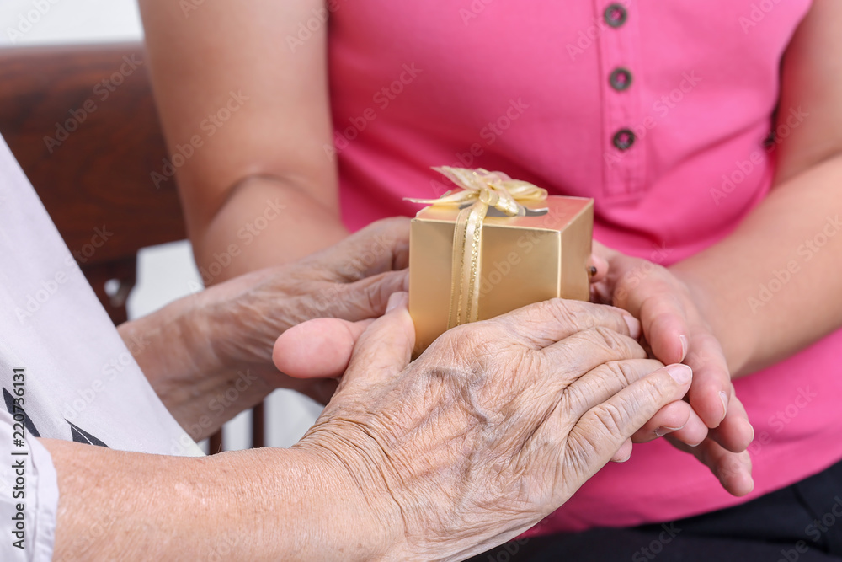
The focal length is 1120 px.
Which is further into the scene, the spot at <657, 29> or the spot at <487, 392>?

The spot at <657, 29>

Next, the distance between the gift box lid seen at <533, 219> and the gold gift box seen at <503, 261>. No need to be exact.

2 cm

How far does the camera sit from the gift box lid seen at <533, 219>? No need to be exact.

44 cm

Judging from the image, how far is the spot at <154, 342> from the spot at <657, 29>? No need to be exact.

27 cm

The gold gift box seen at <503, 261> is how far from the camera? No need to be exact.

44 cm

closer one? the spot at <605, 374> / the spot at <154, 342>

The spot at <605, 374>

